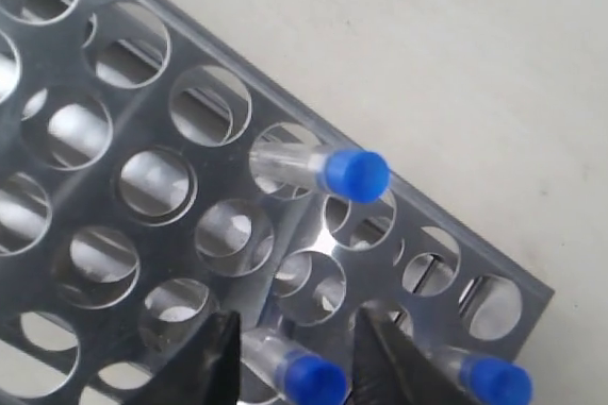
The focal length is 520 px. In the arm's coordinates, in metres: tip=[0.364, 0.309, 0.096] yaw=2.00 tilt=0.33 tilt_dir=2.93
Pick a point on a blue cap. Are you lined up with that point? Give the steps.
Blue cap: pixel (354, 174)
Spot straight below the gripper: (277, 309)
Gap right in the image ≈ 0.009 m
Gap up in the image ≈ 0.040 m
Image right, in the arm's axes = (cos(yaw), sin(yaw)) = (cos(2.00), sin(2.00)) = (-0.416, 0.909)
Image up, in the arm's axes = (-sin(yaw), cos(yaw)) = (-0.909, -0.416)
Move = gap right × image right + gap up × image up = 0.009 × (-0.416, 0.909) + 0.040 × (-0.909, -0.416) = (-0.040, -0.008) m
Target = tip + move = (0.364, 0.309) + (-0.040, -0.008) = (0.324, 0.301) m
Distance to move = √((-0.040)² + (-0.008)²) = 0.041 m
Lined up (within 0.02 m)? 0.041 ≥ 0.02, so no
